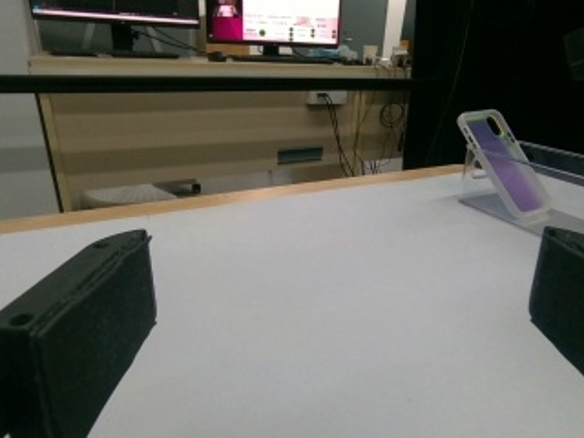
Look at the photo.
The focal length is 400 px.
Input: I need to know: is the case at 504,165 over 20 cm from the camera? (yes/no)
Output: Yes
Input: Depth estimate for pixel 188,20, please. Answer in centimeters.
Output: Roughly 165.8 cm
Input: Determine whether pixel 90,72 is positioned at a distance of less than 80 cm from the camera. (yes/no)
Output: No
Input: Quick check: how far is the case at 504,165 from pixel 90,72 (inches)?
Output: Roughly 48.0 in
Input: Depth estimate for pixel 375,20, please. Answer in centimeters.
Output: Roughly 267.8 cm
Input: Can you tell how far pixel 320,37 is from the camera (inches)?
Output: Roughly 72.0 in
